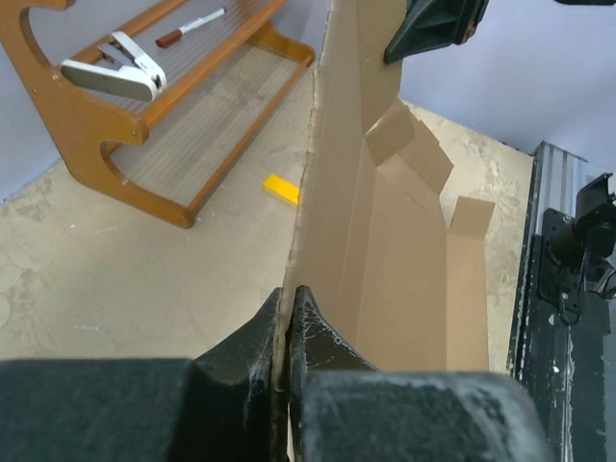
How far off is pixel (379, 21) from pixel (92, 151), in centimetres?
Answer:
37.3
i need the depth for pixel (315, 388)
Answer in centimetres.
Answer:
3.2
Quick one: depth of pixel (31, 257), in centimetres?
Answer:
46.8
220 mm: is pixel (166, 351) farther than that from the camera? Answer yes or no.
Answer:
yes
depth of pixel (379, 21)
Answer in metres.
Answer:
0.297
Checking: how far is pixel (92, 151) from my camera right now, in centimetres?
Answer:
46.2
